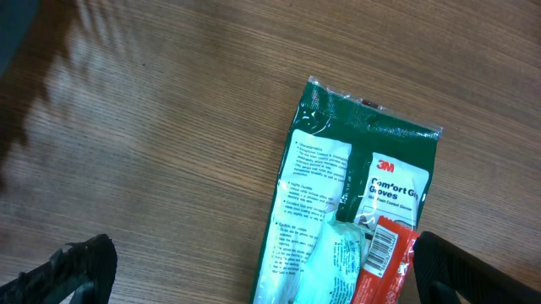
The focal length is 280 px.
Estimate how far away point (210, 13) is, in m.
0.241
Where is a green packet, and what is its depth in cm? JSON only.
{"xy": [357, 165], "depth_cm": 22.9}
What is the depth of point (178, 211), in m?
0.218
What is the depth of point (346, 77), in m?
0.255
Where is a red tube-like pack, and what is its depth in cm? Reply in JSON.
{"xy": [390, 260], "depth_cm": 18.6}
